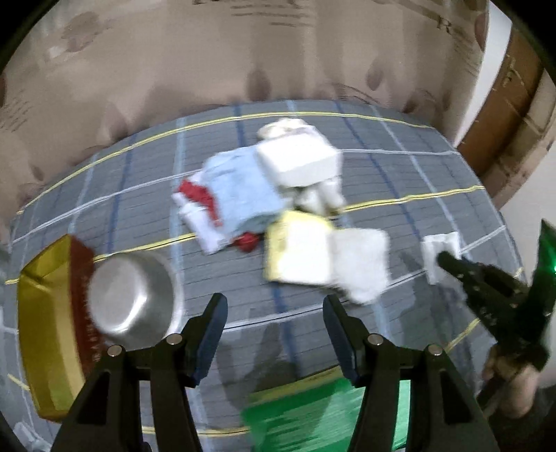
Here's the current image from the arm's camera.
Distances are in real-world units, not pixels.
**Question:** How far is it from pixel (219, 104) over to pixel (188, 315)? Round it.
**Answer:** 36 centimetres.

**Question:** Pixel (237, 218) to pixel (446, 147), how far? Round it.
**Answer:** 53 centimetres.

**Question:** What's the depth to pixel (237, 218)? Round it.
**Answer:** 19 centimetres.

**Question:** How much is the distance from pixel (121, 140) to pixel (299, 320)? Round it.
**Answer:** 45 centimetres.

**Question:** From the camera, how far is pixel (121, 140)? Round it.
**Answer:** 31 centimetres.

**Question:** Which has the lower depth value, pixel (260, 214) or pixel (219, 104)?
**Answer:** Pixel (260, 214).

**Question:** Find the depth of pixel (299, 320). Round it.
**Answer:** 20 centimetres.

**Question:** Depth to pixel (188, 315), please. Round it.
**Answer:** 20 centimetres.

